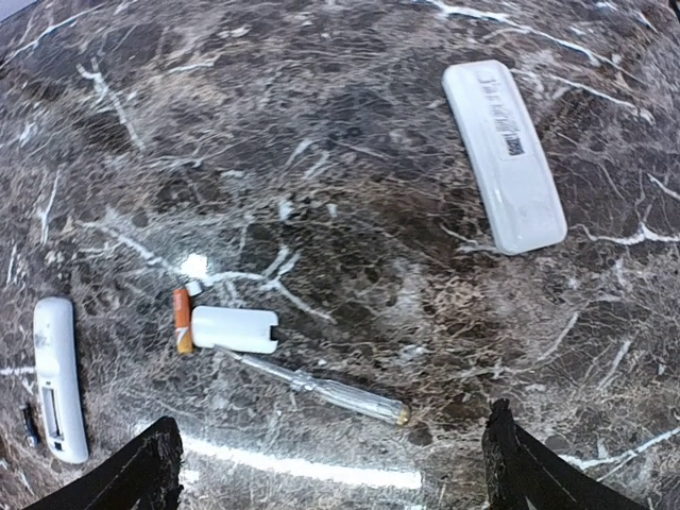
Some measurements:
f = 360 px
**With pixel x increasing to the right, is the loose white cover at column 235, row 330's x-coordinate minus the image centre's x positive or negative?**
negative

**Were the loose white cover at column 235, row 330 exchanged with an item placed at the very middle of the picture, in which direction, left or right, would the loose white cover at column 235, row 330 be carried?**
right

